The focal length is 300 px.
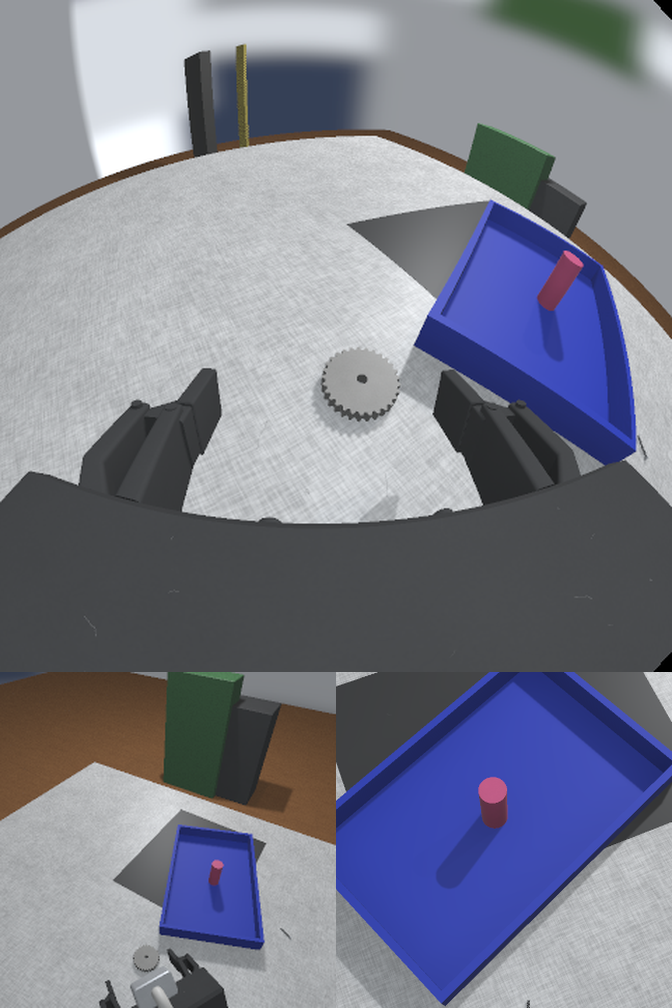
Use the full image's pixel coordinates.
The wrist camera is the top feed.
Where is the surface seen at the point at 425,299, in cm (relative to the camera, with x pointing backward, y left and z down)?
(-25.0, -7.7, -3.2)

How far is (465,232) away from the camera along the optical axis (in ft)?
1.149

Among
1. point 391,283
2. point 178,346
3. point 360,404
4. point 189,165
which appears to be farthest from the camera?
point 189,165

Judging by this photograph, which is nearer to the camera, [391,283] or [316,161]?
[391,283]

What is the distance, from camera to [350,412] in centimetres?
16.6

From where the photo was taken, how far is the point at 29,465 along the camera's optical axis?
10.9 cm

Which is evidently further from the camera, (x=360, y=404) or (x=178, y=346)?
(x=178, y=346)

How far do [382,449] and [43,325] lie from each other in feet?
1.002

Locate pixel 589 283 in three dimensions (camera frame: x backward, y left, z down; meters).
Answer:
(-0.325, -0.375, -0.075)

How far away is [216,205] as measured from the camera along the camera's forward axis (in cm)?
33.3

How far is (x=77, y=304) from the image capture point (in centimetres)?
20.3

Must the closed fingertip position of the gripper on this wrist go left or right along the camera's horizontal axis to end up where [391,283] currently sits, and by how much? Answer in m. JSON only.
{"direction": "right", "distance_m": 0.051}

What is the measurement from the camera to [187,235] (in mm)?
282

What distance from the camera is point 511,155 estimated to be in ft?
4.385

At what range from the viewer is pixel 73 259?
0.807ft

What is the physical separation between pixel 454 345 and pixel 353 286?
0.326 ft

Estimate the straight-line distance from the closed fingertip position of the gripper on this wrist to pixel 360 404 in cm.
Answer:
3.8

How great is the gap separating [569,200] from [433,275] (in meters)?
1.707

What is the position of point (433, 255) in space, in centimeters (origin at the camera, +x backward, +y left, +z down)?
(-29.8, -10.4, -8.4)

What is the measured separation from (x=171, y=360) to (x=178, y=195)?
299mm

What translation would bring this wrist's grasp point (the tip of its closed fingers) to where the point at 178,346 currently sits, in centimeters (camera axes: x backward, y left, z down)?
(-5.3, 10.8, -2.0)

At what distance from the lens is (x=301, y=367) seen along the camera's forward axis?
0.629ft

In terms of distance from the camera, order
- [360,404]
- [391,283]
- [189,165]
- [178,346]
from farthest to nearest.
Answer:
[189,165] → [391,283] → [178,346] → [360,404]

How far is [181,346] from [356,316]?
13.0 centimetres

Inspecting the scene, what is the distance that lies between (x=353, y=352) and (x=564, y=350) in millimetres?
210

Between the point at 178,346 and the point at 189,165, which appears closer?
the point at 178,346
